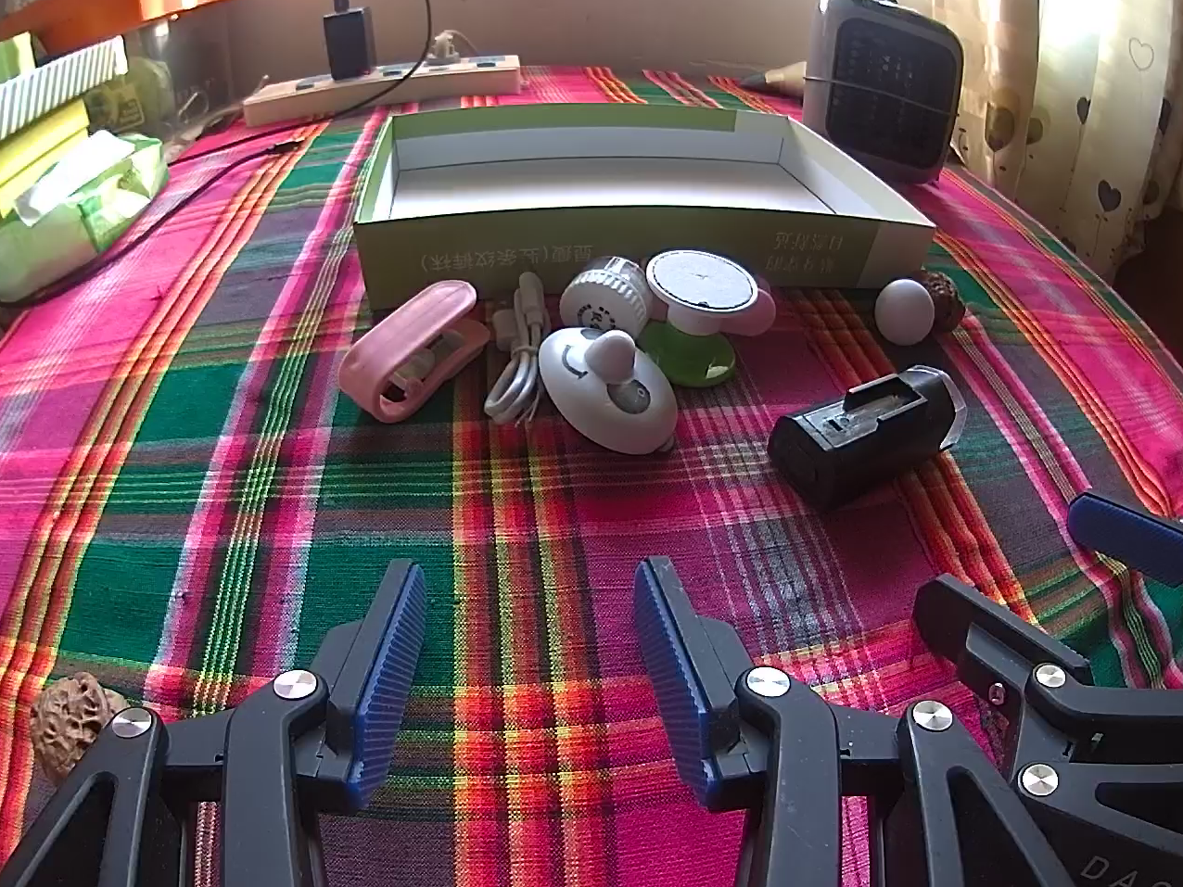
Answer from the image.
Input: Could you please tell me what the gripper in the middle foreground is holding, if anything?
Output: Nothing; its jaws are empty.
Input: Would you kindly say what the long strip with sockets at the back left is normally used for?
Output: Supplying power to plugged-in devices.
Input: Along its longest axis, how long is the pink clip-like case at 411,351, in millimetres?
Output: 47 mm.
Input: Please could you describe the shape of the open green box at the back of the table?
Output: It is a shallow rectangular tray shape with an open top.
